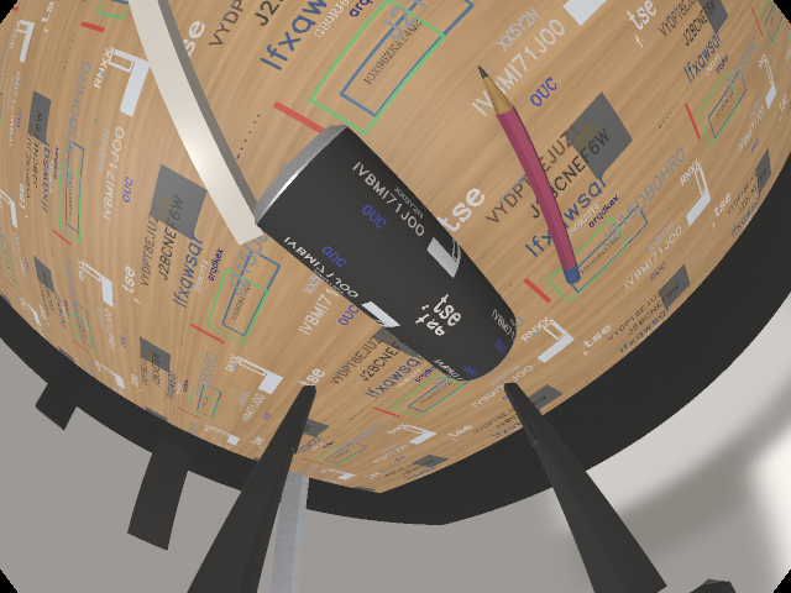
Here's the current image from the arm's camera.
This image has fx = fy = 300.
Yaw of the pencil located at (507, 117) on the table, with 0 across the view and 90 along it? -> 55 degrees
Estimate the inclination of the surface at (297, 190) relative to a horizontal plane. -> 11 degrees
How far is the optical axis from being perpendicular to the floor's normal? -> 53 degrees
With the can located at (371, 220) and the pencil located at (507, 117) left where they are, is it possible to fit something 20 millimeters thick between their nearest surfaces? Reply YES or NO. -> YES
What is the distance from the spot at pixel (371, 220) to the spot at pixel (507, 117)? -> 79 millimeters
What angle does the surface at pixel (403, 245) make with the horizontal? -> 34 degrees
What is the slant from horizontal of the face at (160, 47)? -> 0 degrees
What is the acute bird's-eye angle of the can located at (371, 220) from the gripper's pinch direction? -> 48 degrees
